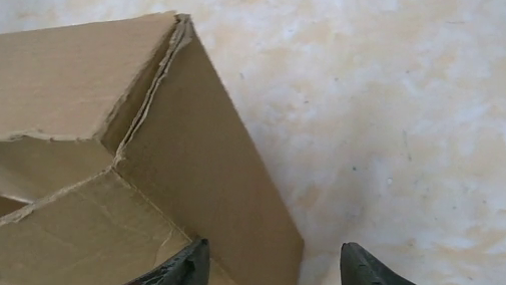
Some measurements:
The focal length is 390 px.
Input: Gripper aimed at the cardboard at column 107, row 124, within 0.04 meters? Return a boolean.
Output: false
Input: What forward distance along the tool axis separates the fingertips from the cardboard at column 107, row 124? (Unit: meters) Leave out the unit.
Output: 0.008
